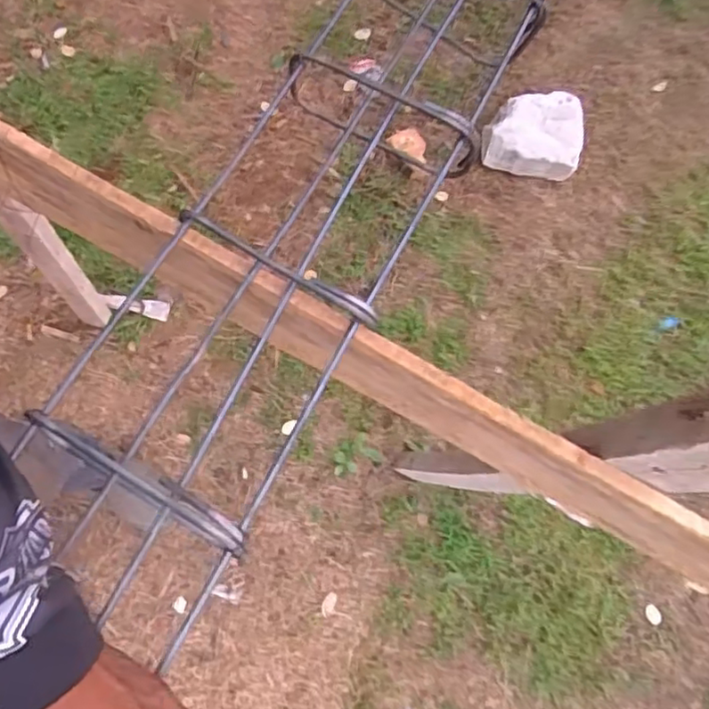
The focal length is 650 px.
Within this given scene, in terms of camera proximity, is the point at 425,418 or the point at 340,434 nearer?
the point at 425,418

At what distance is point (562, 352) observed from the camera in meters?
1.436

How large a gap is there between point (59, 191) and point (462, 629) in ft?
3.346

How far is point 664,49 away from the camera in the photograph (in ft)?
5.562

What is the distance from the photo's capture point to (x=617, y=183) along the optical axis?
157.9cm

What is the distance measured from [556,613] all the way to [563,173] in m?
0.919

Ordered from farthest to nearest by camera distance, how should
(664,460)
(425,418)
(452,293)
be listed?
(452,293) → (425,418) → (664,460)

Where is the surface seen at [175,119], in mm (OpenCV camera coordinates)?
(-422, -554, 1431)

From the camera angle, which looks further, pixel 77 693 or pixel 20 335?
pixel 20 335

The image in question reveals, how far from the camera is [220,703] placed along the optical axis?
1.148 meters

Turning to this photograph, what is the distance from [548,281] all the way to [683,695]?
792 mm

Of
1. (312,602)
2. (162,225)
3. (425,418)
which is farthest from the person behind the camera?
(312,602)

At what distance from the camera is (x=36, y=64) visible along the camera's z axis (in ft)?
4.600

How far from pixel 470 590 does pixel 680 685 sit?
1.261 ft

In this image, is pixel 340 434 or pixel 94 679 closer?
pixel 94 679

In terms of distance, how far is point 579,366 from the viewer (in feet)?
4.691

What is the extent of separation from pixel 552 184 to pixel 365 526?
0.883 metres

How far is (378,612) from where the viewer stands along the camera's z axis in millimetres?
1230

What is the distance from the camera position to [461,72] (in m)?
1.575

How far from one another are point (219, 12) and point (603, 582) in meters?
1.522

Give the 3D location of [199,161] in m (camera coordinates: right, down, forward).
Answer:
(-0.366, -0.456, 1.446)

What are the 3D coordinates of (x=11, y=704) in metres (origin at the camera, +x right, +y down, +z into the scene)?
(-0.192, 0.193, 0.352)

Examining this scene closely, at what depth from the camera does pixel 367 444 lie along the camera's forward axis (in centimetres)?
131.4
